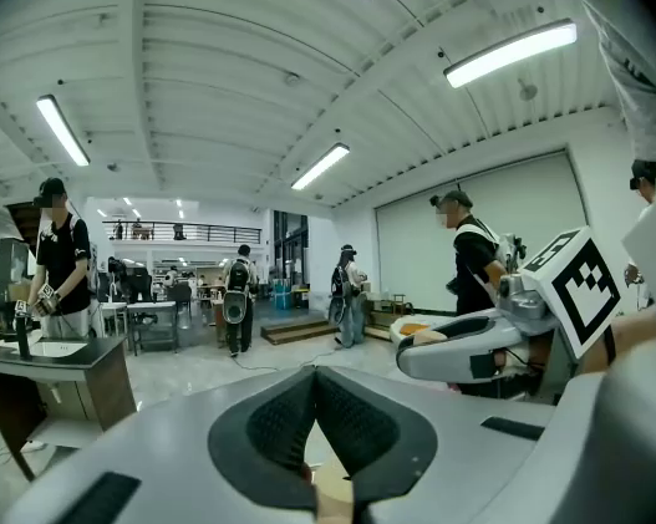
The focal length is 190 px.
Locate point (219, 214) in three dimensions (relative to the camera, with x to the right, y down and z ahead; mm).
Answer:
(-3523, -1611, 5501)

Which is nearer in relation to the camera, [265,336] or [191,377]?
[191,377]

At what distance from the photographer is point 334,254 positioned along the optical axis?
4.595 meters

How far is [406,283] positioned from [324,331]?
186.1 centimetres

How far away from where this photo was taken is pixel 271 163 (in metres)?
2.735

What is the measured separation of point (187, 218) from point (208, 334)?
411.1 centimetres

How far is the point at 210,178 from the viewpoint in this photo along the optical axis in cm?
280.1

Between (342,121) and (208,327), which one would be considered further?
(208,327)

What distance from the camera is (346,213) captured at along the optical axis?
168.87 inches

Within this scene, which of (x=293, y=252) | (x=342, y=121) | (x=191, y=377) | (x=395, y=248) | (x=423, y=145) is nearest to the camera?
(x=191, y=377)

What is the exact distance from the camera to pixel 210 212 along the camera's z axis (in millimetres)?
5324

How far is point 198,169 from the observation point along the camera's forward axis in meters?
2.488

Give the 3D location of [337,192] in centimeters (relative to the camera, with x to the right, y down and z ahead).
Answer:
(22.6, -151.1, 395.1)

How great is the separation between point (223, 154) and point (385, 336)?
3793 millimetres

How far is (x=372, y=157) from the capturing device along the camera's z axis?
9.081ft

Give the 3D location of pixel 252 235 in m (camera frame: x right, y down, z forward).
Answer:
(-2.562, -0.917, 6.019)

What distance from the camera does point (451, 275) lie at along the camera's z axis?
2896mm

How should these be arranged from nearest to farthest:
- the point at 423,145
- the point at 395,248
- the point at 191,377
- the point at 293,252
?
the point at 191,377 < the point at 423,145 < the point at 395,248 < the point at 293,252

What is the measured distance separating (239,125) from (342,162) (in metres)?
1.649

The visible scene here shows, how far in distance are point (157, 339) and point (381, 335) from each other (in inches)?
149.82

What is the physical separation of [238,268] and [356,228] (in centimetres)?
263.2

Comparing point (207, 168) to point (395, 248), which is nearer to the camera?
point (207, 168)

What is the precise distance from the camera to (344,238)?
14.324 ft
